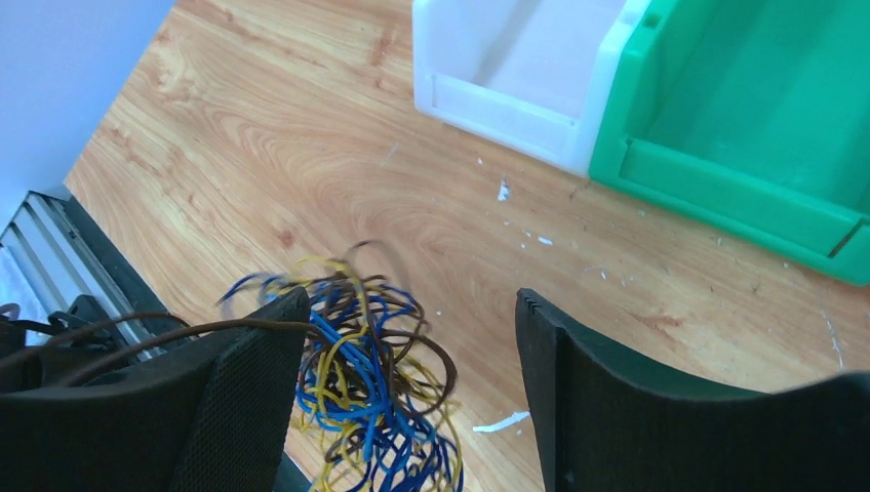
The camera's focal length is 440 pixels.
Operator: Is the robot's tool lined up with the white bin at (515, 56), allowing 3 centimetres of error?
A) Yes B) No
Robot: B
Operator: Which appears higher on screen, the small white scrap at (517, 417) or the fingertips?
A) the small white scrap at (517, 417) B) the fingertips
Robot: B
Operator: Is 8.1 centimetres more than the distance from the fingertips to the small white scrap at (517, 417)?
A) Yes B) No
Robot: B
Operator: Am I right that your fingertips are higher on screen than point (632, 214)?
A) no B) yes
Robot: A
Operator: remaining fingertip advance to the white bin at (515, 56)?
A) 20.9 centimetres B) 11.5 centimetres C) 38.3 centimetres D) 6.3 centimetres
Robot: A
